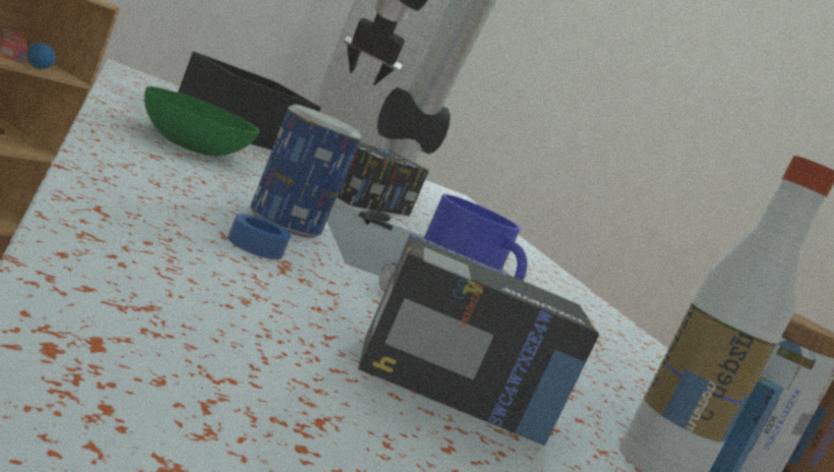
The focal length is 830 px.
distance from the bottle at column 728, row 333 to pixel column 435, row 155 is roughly 408 cm
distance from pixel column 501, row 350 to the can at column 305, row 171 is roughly 32 cm
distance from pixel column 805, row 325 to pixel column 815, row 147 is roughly 333 cm
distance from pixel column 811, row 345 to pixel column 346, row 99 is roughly 285 cm
